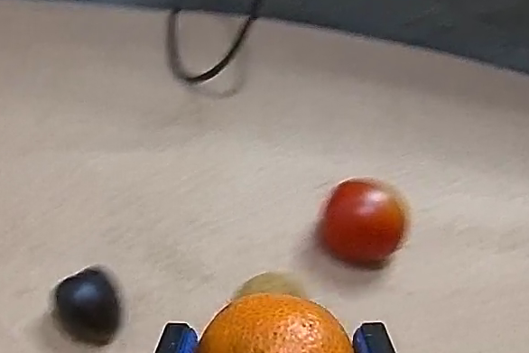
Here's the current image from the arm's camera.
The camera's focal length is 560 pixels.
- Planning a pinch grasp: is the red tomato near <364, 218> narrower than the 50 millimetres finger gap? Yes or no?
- yes
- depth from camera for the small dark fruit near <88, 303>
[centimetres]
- roughly 16.3 centimetres
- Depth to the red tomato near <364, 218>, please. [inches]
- roughly 7.8 inches
